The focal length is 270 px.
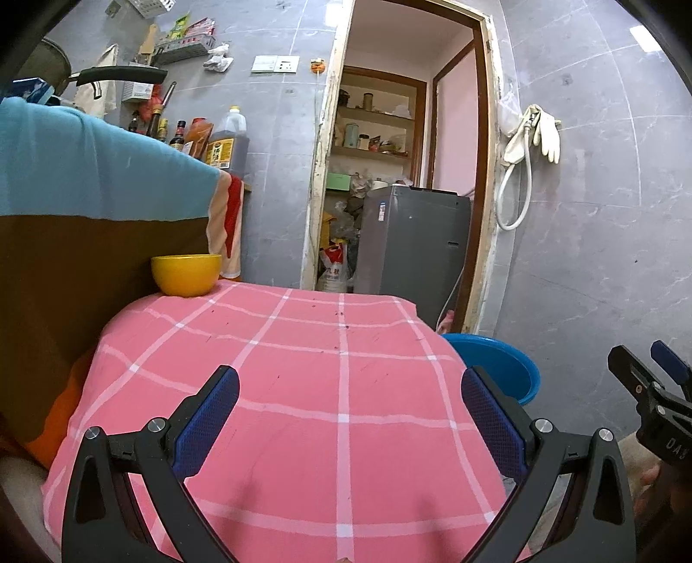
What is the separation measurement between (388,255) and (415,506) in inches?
48.07

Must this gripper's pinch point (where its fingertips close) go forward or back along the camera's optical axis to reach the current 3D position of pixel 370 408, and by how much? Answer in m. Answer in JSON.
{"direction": "forward", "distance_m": 0.082}

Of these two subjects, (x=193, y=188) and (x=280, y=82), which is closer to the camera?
(x=193, y=188)

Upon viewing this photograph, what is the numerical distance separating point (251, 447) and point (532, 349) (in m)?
1.003

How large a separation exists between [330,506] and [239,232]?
0.708 metres

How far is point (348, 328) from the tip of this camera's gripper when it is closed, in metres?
0.251

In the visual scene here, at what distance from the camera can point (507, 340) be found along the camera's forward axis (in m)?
0.954

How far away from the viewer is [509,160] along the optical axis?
75.1cm

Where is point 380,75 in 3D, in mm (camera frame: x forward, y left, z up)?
(1714, -286, 1862)

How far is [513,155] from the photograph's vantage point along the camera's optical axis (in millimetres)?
742

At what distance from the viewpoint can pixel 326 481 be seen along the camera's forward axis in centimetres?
13.9

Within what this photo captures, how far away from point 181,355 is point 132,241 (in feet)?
0.649

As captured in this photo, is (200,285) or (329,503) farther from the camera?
(200,285)

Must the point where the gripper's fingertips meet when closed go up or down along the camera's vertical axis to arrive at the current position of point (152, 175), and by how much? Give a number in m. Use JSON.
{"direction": "up", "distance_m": 0.192}

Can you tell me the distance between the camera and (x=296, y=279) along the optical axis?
91.3 cm

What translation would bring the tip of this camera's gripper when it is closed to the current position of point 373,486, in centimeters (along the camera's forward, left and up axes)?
(0.8, -1.8, -9.2)

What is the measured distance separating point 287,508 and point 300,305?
1.189 feet

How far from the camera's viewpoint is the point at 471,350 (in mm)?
563

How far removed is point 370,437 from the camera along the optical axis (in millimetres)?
181

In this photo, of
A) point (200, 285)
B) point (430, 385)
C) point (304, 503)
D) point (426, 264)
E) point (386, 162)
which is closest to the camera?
point (304, 503)

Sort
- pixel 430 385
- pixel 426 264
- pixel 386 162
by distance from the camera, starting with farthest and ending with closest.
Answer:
pixel 386 162 → pixel 426 264 → pixel 430 385

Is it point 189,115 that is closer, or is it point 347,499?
point 347,499

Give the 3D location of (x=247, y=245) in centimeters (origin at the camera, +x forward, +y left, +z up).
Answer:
(85.1, 33.9, 15.7)

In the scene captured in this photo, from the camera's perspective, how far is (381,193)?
133.3 cm

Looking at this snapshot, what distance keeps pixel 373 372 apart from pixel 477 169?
111.5cm

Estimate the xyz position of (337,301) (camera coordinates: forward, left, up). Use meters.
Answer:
(0.505, 0.017, -0.019)

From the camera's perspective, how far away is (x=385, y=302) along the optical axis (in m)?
0.493
